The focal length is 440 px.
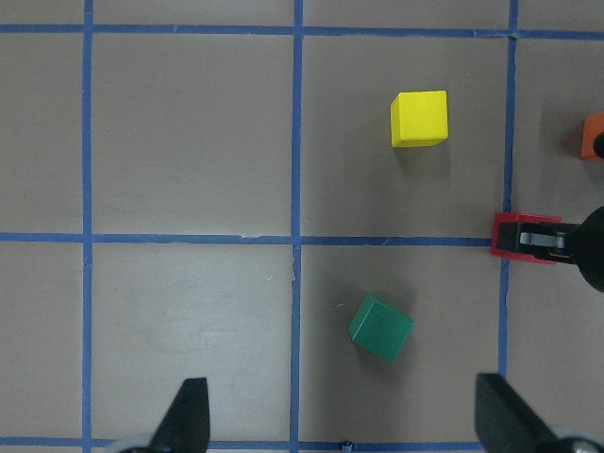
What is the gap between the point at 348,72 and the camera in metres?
0.498

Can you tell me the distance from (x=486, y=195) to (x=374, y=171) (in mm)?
132

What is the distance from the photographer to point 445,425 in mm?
507

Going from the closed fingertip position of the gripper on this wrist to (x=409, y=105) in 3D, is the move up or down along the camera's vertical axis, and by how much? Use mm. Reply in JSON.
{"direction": "up", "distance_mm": 184}

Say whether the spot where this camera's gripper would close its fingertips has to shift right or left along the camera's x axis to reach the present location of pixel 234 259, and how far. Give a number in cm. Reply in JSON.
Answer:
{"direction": "left", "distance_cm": 9.3}

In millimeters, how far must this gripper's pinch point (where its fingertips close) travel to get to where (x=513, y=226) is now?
299

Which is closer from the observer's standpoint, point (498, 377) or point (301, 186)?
point (498, 377)

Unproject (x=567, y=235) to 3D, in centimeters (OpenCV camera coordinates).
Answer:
(21.4, 0.6, 35.5)

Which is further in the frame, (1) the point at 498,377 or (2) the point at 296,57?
(2) the point at 296,57

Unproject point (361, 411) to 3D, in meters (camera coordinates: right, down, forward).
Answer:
(0.066, 0.211, 0.506)

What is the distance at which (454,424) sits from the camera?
1.663 ft

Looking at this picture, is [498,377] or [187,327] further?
[187,327]

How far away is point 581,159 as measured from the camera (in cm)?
50.1

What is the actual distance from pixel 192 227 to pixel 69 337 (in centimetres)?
19.0

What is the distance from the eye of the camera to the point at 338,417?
1.660 ft

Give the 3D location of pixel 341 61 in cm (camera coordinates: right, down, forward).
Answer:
(4.2, -18.9, 49.8)

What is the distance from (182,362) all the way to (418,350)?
10.72 inches

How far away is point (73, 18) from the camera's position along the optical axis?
0.495m

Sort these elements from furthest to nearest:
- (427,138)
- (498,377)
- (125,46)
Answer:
1. (125,46)
2. (427,138)
3. (498,377)

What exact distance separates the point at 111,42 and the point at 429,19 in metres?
0.362

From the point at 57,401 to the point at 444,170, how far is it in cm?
52.0

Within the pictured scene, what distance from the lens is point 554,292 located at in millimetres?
504

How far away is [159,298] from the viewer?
50.3 cm

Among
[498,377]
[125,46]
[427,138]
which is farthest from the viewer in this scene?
[125,46]

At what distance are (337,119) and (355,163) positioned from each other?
0.179ft

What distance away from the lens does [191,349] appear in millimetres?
504

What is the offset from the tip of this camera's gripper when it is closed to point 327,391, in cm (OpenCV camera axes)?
(1.3, 13.1, 34.5)
